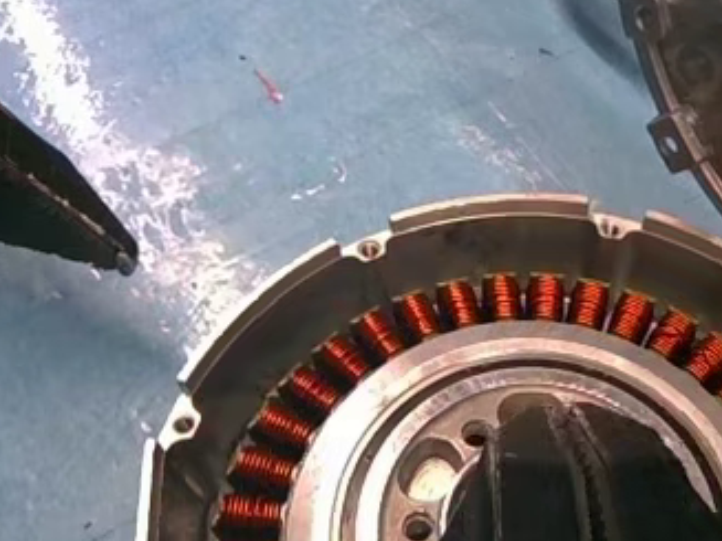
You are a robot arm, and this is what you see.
The point at <221, 193> lies at roughly 18.0 cm from the camera.
The real-world distance between the point at <696, 288> and the point at <391, 129> is approximately 8.2 cm.
Measured in 3D, the distance from the motor housing near <259, 537> to the point at <595, 23> is 14.2 cm.
Between the motor housing near <259, 537> and the point at <595, 23>, the lens is nearest to the motor housing near <259, 537>.
From the camera's viewpoint, the farther of the point at <696, 288> and the point at <438, 98> is the point at <438, 98>.
